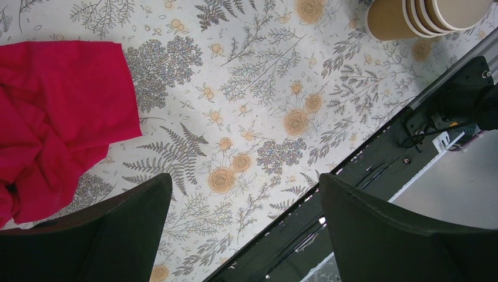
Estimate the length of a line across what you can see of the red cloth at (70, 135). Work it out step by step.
Actual size: about 19.9 cm
Endpoints: (70, 41), (70, 201)
Apparent size = 201 - 41 = 160 px
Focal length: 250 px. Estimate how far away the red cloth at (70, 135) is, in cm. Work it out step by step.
Distance = focal length * actual size / apparent size = 250 * 19.9 / 160 = 31.1 cm
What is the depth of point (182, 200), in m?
0.378
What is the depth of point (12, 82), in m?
0.288
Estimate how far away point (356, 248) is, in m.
0.099
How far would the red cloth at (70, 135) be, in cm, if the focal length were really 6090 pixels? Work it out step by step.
Distance = focal length * actual size / apparent size = 6090 * 19.9 / 160 = 757.4 cm
